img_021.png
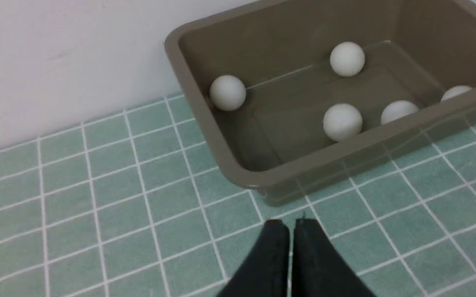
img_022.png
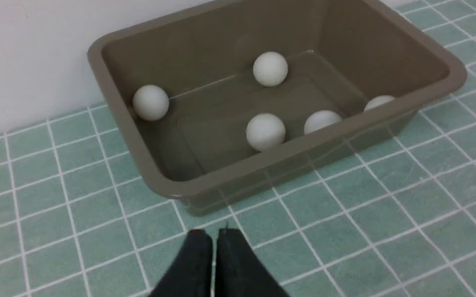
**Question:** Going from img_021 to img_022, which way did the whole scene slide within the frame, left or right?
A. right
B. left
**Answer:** B. left

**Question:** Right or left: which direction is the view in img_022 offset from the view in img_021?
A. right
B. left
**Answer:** A. right

